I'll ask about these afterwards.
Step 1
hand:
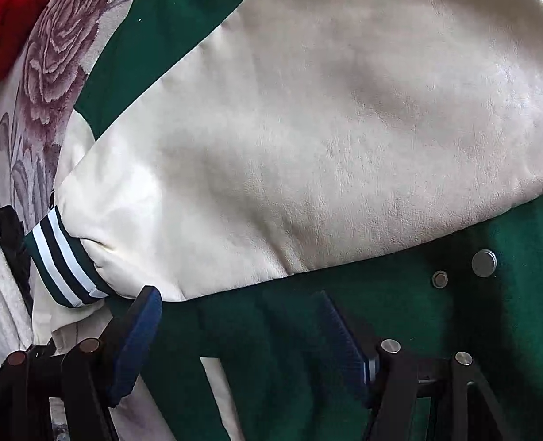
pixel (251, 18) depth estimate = 6.8 inches
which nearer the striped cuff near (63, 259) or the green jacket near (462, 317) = The green jacket
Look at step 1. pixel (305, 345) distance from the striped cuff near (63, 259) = 9.1 inches
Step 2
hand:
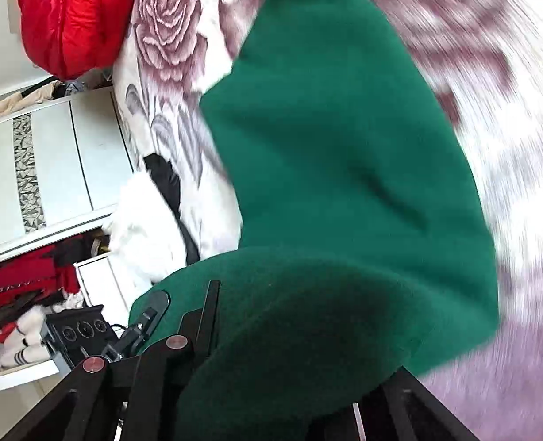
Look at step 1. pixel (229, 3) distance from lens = 7.0 inches
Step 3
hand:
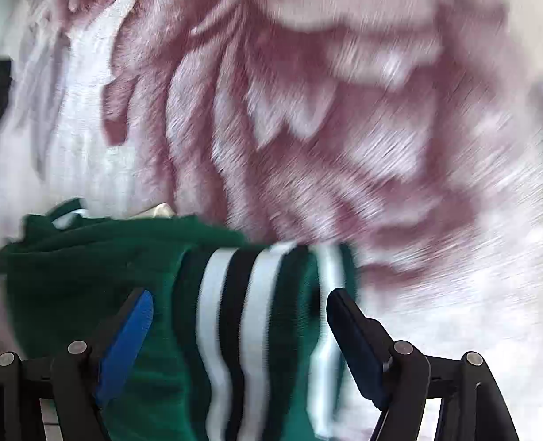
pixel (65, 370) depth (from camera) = 1.9 inches
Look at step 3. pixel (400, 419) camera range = 1.8 inches
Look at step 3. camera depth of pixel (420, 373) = 2.3 inches
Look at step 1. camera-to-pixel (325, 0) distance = 5.9 inches
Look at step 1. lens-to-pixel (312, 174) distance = 6.7 inches
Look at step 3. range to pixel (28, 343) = 4.5 inches
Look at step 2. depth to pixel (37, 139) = 38.2 inches
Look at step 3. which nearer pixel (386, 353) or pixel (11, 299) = Pixel (386, 353)
